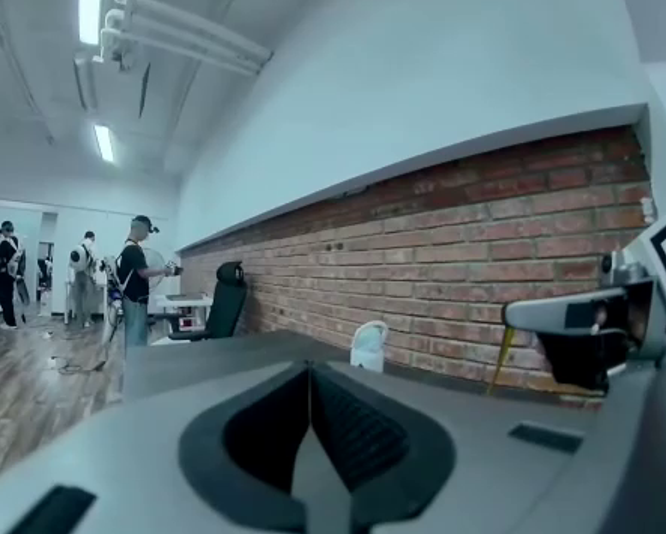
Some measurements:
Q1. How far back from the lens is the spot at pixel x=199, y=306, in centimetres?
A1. Approximately 200.5 centimetres

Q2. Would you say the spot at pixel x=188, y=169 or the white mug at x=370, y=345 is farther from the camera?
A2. The spot at pixel x=188, y=169

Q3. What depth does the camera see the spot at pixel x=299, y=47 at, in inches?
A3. Approximately 42.3 inches

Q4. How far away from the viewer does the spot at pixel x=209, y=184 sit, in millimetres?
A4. Approximately 2205 millimetres

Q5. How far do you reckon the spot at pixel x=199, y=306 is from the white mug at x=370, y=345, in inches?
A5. Approximately 79.7 inches

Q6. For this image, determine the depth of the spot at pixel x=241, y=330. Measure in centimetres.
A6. Approximately 172.8 centimetres

